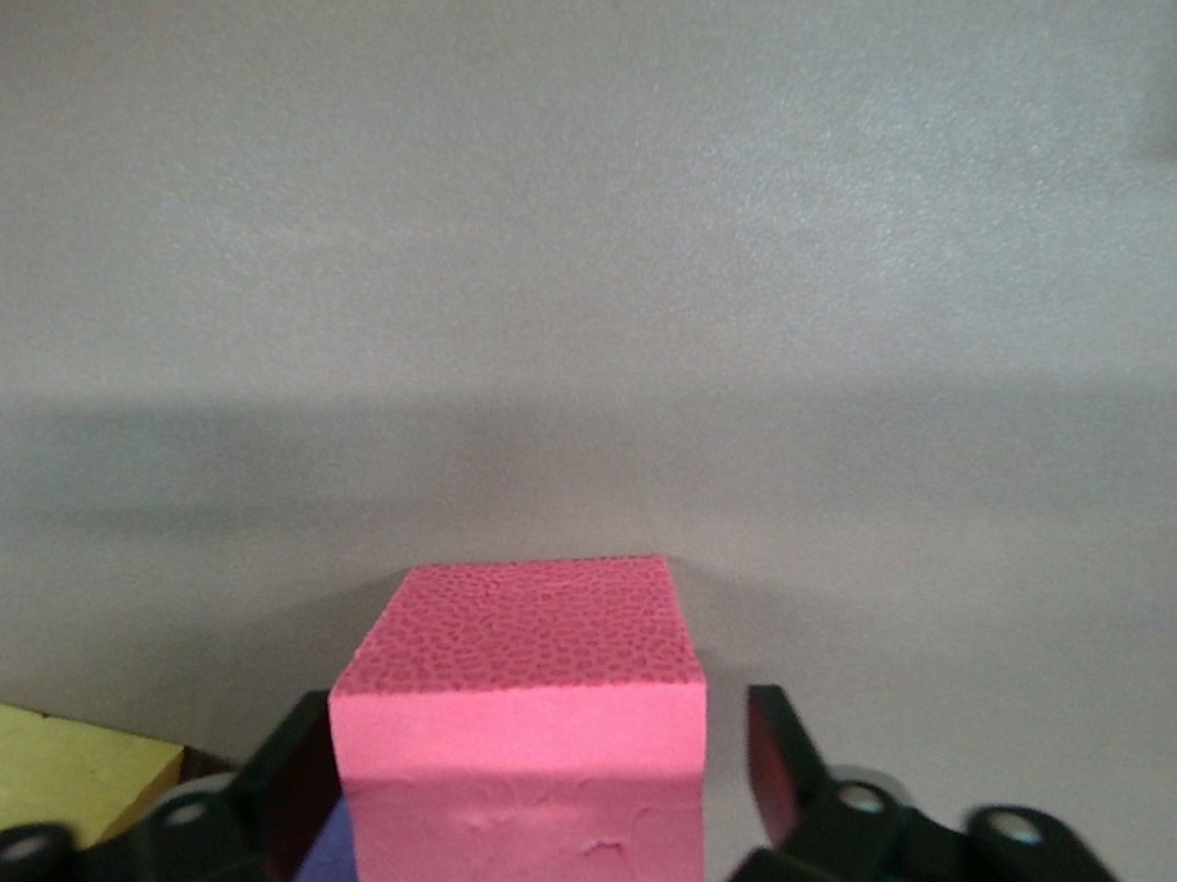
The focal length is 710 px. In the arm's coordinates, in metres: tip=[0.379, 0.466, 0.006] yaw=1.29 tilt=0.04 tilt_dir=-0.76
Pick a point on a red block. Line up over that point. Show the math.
Red block: pixel (521, 699)
Going straight down, the gripper lands at: (545, 702)
Gap right in the picture ≈ 0.001 m
Gap up in the picture ≈ 0.029 m
Picture right, in the arm's axes = (cos(yaw), sin(yaw)) = (cos(1.29), sin(1.29)) = (0.277, 0.961)
Picture up, in the arm's axes = (-sin(yaw), cos(yaw)) = (-0.961, 0.277)
Move = gap right * picture right + gap up * picture up = 0.001 * (0.277, 0.961) + 0.029 * (-0.961, 0.277) = (-0.028, 0.009) m
Goal = tip + move = (0.379, 0.466) + (-0.028, 0.009) = (0.351, 0.475) m
Length of the move = sqrt((-0.028)^2 + 0.009^2) = 0.029 m
Lined up before the move (within 0.02 m)? 0.029 >= 0.02, so no
